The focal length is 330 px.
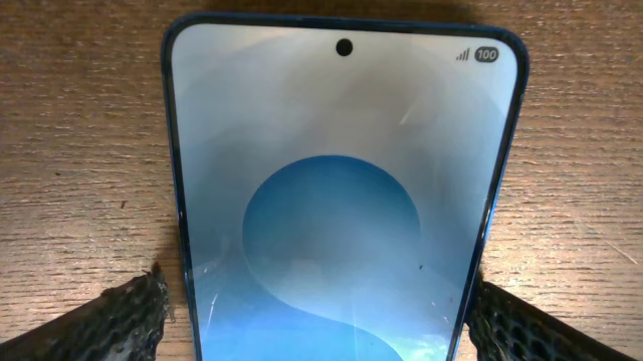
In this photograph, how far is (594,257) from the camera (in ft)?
0.30

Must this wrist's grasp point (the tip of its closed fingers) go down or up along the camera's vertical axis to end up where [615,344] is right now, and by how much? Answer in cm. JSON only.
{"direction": "down", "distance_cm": 1.9}

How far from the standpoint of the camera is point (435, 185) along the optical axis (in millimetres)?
76

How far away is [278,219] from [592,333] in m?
0.11

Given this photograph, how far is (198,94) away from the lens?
0.07 metres

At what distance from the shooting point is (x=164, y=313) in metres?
0.10

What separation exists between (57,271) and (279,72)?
0.297 feet

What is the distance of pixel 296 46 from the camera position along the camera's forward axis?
0.218ft

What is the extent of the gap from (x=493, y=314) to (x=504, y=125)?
0.163ft

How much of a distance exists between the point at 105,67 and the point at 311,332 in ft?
0.28

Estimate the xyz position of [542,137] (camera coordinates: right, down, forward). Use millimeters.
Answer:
(56, -11, 82)

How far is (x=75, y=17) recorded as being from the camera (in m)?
0.07

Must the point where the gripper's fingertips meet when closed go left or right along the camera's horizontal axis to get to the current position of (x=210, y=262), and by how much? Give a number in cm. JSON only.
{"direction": "left", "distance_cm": 2.8}

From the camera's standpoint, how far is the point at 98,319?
0.07m

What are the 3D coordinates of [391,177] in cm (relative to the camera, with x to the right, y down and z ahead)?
(1.6, -0.1, 7.6)

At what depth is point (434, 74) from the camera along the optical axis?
0.07 m

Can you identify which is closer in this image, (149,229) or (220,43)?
(220,43)

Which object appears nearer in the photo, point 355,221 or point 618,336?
point 355,221

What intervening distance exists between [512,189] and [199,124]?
0.08 metres

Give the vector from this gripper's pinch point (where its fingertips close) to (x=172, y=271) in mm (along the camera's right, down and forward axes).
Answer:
(-43, -7, 1)

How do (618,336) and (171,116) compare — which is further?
(618,336)

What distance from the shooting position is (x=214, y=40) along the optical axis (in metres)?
0.07

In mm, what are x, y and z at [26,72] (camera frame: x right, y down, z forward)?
(-71, -26, 78)

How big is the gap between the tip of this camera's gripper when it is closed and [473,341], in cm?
4.9

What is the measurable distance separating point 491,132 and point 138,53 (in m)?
0.08
